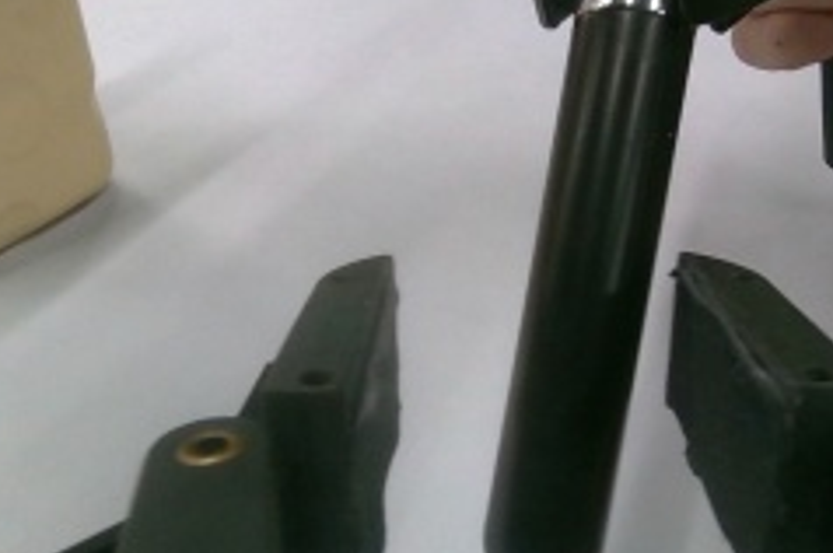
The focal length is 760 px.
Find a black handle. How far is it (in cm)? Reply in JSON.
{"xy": [628, 43], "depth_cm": 9.4}
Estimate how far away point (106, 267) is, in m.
0.25
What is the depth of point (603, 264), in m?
0.10
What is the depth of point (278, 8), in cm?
42.4
